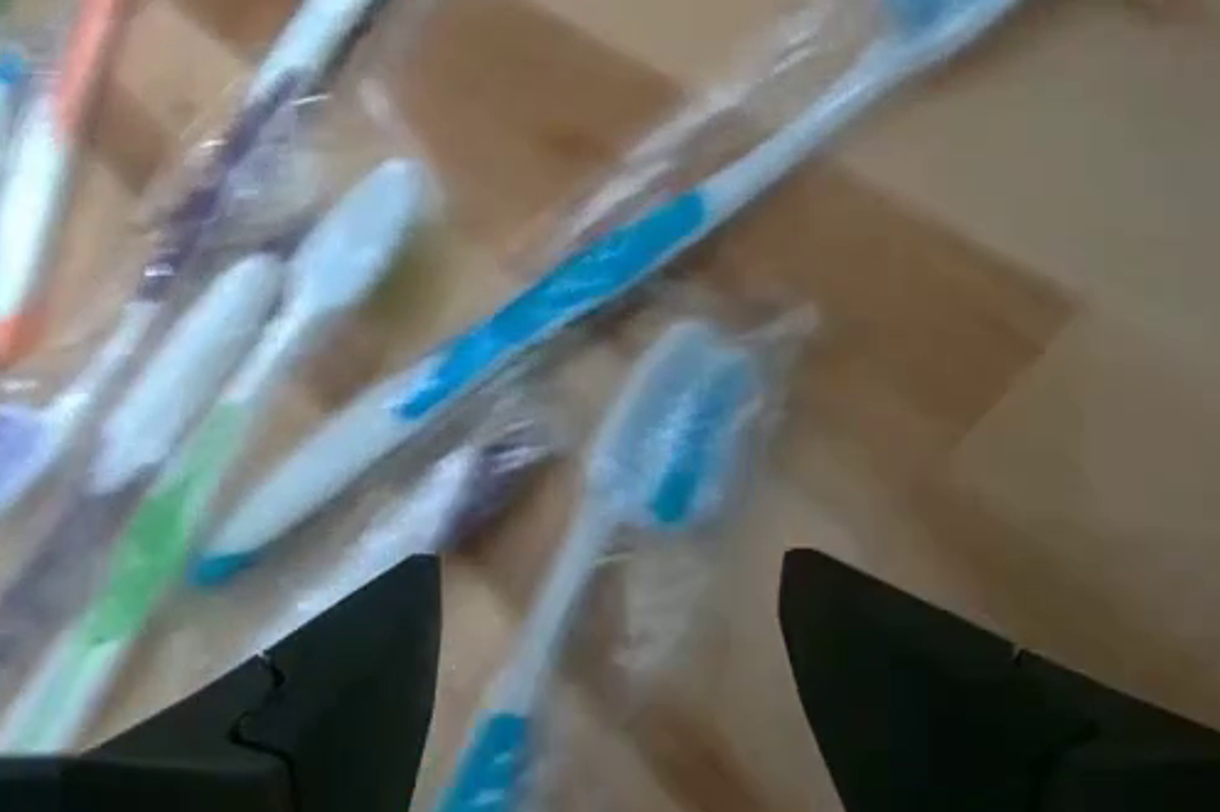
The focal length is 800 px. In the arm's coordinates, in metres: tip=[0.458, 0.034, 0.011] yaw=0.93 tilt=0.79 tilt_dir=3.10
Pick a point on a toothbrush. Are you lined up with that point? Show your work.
Toothbrush: at (404, 404)
Where the gripper would land if it went straight down: (654, 582)
Error right in the picture: about -0.041 m
Error up in the picture: about 0.032 m
Picture right, in the arm's axes = (cos(yaw), sin(yaw)) = (cos(0.93), sin(0.93)) = (0.598, 0.802)
Picture up, in the arm's axes = (-sin(yaw), cos(yaw)) = (-0.802, 0.598)
Move = error right * picture right + error up * picture up = -0.041 * (0.598, 0.802) + 0.032 * (-0.802, 0.598) = (-0.050, -0.014) m
Target = tip + move = (0.458, 0.034) + (-0.050, -0.014) = (0.408, 0.020) m
Distance to move = sqrt((-0.050)^2 + (-0.014)^2) = 0.052 m
Lined up (within 0.02 m)? 0.052 >= 0.02, so no
